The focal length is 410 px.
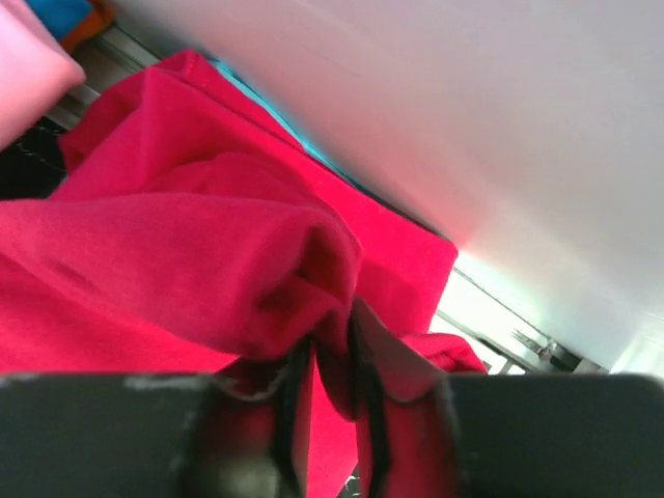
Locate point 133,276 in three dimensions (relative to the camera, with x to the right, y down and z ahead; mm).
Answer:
(-45, 5, 89)

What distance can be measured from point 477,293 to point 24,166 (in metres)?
0.32

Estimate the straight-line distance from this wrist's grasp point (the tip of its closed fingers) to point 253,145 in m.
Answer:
0.08

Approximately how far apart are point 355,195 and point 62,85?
139mm

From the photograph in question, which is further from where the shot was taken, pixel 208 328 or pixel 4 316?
pixel 4 316

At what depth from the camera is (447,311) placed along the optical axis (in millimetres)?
333

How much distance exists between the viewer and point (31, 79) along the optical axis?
0.16 meters

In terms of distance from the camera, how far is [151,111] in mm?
151

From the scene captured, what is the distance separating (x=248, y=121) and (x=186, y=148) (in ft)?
0.11

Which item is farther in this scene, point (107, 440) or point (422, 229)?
point (422, 229)

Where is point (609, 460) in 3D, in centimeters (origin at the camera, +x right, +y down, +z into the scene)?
(1.9, 1.4, 2.8)

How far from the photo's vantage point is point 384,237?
23.1 centimetres

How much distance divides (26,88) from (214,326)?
0.15 meters

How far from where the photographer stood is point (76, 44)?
207 mm

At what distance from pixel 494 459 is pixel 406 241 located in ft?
0.68

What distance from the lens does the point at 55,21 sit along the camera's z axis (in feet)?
0.59

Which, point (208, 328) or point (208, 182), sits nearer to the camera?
point (208, 328)

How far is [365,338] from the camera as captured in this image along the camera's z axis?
3.95 inches

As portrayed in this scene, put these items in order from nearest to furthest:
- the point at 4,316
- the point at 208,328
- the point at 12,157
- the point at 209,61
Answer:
the point at 208,328, the point at 4,316, the point at 209,61, the point at 12,157

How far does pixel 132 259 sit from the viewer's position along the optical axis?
89 mm

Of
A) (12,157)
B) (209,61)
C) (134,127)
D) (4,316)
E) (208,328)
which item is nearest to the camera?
(208,328)

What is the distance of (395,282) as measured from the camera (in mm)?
238

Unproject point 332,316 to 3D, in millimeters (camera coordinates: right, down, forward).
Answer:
(-1, 16, 106)

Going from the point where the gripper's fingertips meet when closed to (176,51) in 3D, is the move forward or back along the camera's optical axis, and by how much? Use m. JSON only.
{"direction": "forward", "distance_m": 0.045}

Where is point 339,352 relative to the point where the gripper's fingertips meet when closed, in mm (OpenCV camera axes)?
(3, 7, -40)

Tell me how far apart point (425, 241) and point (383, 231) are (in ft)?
0.10

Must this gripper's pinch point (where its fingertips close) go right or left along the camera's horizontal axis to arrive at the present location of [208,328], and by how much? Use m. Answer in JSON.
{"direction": "left", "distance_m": 0.025}
